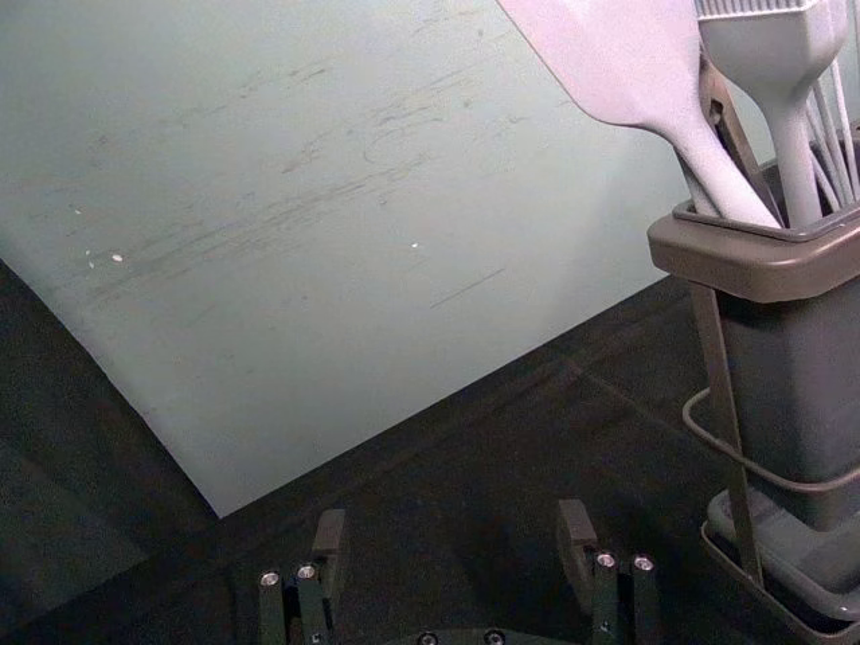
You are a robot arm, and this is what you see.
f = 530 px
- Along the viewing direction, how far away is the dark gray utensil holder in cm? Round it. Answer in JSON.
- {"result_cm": 15}
